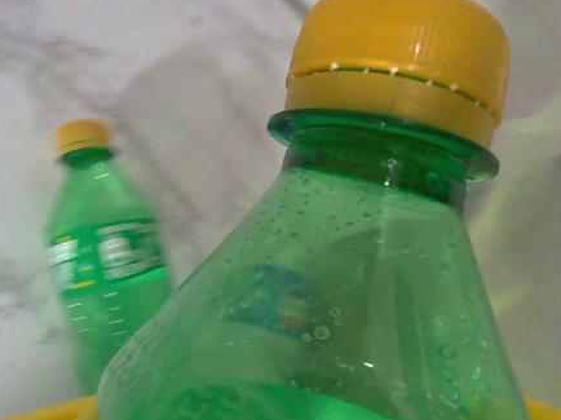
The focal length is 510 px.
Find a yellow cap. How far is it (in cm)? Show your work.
Pixel: (409, 51)
Edge pixels: (298, 36), (507, 75)
Span in pixels = sqrt((507 - 298)^2 + (75 - 36)^2) = 213 px
Physical span ≈ 3.1 cm
Distance from the camera = focal length * physical span / span in pixels = 510 * 3.1 / 213 = 7.4 cm
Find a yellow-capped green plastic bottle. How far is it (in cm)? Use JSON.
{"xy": [317, 415], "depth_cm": 5.7}
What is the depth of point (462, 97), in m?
0.070
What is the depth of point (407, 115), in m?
0.069
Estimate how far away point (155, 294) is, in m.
0.271
